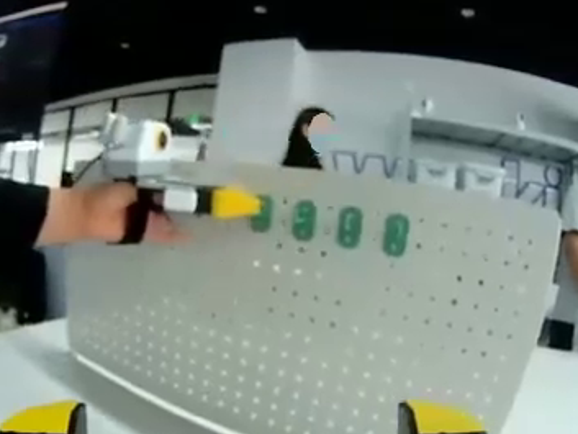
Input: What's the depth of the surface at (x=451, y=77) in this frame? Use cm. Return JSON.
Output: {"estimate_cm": 250.0}
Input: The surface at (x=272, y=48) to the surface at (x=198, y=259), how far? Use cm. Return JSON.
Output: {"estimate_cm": 286.0}
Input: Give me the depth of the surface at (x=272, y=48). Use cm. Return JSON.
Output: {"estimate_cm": 283.2}
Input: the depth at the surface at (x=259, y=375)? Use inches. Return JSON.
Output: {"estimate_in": 15.9}
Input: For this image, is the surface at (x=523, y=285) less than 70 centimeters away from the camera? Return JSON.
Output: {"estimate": true}
